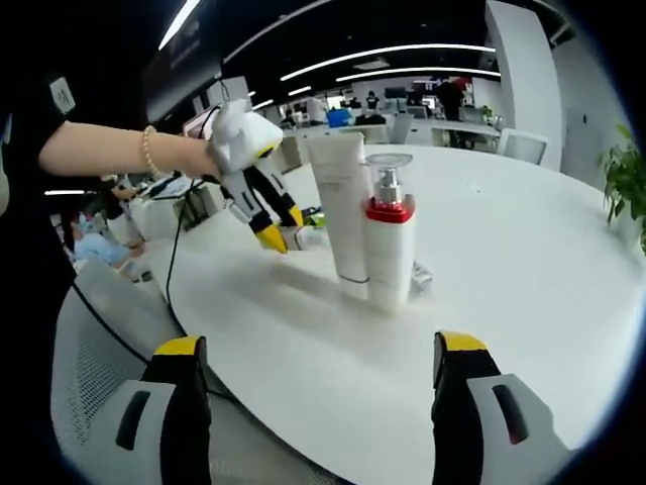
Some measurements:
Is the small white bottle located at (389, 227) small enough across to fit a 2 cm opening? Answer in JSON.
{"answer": false}
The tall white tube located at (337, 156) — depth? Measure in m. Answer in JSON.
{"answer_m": 0.172}
